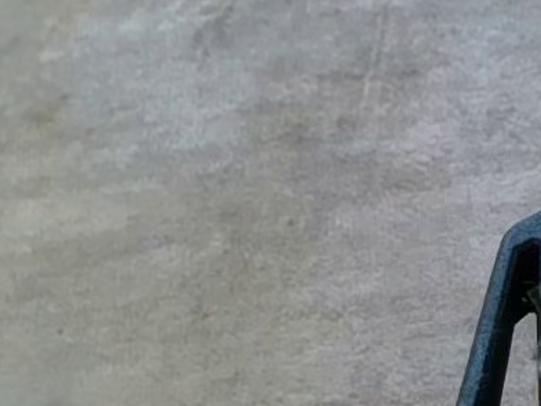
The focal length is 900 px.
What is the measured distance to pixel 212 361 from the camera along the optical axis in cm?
77.7

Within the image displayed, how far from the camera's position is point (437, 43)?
2.897ft

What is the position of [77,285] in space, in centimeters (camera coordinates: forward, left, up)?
(85.3, 16.5, -7.7)

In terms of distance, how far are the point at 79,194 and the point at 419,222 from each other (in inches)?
12.79

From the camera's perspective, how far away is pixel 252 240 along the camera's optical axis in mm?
825

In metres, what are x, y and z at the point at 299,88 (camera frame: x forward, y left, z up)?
(0.896, -0.032, 0.109)

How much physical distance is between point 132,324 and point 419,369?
0.843ft

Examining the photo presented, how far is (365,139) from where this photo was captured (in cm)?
84.7

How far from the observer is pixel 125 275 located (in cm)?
84.3

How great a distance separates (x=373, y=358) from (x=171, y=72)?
378 millimetres

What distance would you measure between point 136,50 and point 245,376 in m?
0.38

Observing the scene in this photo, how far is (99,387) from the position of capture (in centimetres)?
79.4

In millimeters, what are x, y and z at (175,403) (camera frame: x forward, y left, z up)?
(766, 76, -169)

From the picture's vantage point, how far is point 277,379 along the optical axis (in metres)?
0.75

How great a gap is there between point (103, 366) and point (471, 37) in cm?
45.9

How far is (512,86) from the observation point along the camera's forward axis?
834 millimetres

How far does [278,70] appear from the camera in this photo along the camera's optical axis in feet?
3.00
